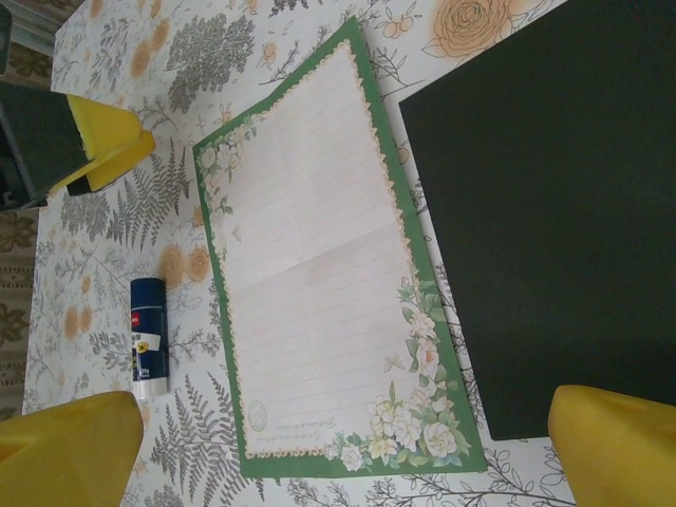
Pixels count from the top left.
The envelope at column 549, row 211 appears at a camera distance of 17.4 centimeters.
The camera sees the spot at column 242, row 251 at a depth of 29.7 centimeters.
Between the spot at column 59, row 210 and the spot at column 52, row 101, the one closer to the camera is the spot at column 52, row 101.
In this image, the depth of the spot at column 214, row 170 is roughly 32.7 centimeters.
From the spot at column 181, row 476 to the envelope at column 549, row 211 it is 32.0 centimeters.
The 3D distance between the spot at column 477, row 322 and the spot at column 242, row 251 comes to 17.5 centimeters.
